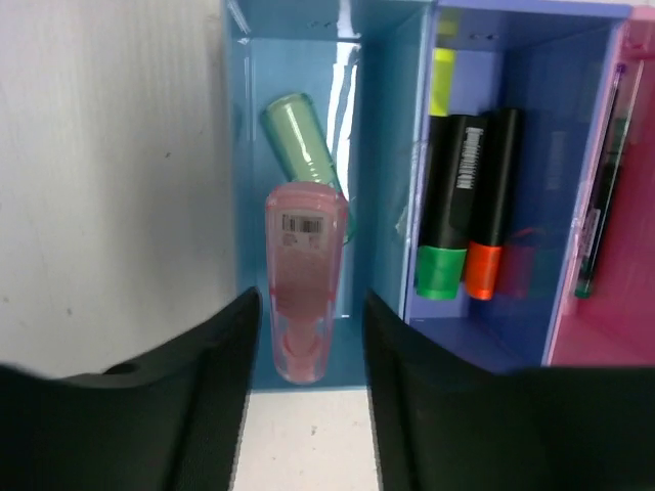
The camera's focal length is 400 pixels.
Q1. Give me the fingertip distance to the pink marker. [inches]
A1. 1.6

